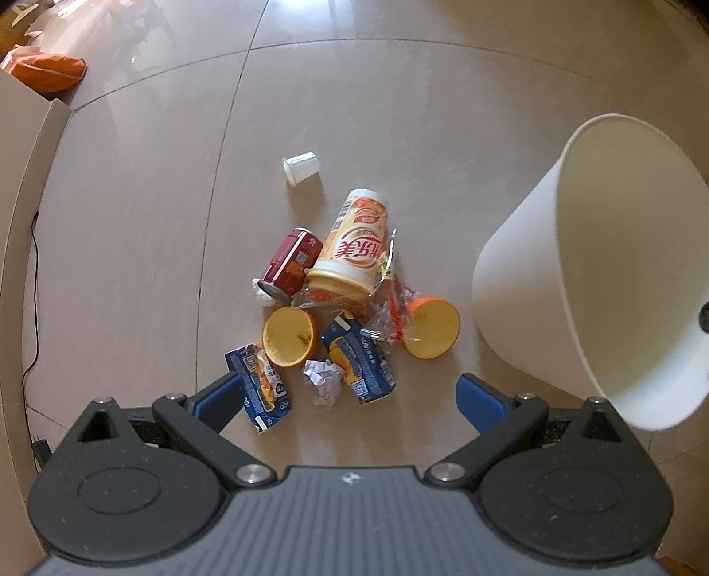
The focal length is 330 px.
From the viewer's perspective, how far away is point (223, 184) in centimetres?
44.7

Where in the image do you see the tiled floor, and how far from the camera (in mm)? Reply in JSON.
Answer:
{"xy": [399, 133], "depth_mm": 441}

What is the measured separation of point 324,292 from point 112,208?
0.437 metres

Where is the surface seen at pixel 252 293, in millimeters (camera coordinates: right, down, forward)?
(-138, -9, 435)

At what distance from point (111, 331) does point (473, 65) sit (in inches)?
30.83

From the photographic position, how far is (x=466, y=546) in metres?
0.040

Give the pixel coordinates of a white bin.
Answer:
(590,275)

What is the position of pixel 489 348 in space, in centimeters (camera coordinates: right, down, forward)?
(18.1, 6.3, 40.5)

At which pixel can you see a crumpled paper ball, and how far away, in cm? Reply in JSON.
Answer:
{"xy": [325, 381], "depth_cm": 36.8}

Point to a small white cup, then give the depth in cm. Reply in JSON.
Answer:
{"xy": [301, 166], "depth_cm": 41.7}

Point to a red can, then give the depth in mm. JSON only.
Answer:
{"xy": [292, 262], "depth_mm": 383}

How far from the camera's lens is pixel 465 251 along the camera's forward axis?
0.430m

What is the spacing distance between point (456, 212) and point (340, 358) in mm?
255

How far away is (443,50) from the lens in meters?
0.448

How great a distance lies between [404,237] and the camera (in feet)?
1.419

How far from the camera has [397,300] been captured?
0.374m

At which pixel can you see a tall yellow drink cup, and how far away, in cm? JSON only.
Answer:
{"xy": [355, 248], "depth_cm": 36.9}

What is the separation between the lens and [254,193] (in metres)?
0.445

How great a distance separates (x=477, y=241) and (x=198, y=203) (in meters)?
0.416

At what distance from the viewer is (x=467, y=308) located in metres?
0.421
